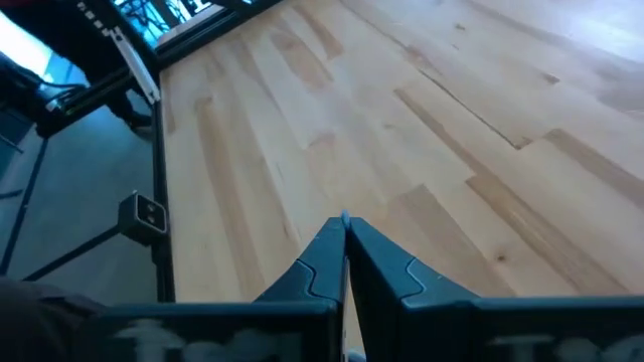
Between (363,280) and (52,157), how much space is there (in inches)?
126.77

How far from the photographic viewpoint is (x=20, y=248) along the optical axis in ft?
6.432

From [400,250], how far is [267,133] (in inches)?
14.96

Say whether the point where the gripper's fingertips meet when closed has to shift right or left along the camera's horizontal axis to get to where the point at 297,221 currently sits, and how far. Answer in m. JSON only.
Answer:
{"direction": "left", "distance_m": 0.034}

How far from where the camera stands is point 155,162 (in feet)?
1.614

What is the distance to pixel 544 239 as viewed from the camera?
0.249 metres

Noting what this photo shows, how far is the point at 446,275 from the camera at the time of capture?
260mm

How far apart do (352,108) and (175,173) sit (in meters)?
0.261

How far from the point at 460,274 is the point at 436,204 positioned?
0.066 m

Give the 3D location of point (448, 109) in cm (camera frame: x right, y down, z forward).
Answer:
(14.0, -7.6, 35.6)

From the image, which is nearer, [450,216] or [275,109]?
[450,216]

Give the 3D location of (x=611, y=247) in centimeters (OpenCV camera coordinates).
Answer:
(20.8, 4.9, 23.1)

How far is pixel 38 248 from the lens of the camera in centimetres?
189.7

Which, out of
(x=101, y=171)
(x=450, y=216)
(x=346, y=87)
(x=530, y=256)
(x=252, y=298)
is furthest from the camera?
(x=101, y=171)

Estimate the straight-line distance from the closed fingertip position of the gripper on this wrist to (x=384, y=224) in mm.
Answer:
202

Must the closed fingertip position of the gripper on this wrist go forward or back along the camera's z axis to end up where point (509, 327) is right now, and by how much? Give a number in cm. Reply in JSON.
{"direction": "back", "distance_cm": 7.4}

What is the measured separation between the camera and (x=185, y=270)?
353mm

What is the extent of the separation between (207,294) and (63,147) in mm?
2960

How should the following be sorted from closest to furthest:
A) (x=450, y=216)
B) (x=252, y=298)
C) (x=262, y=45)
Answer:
1. (x=450, y=216)
2. (x=252, y=298)
3. (x=262, y=45)

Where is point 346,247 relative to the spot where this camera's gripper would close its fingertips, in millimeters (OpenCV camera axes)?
(-3, 0, -22)

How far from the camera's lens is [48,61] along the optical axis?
332.2 centimetres

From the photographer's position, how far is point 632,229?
233mm

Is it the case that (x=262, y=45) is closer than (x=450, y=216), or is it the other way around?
(x=450, y=216)

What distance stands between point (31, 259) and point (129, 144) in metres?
0.863

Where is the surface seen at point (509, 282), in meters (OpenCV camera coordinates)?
(0.141, 0.076, 0.241)

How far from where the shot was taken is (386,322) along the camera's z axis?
6.8 centimetres

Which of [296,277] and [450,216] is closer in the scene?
[296,277]
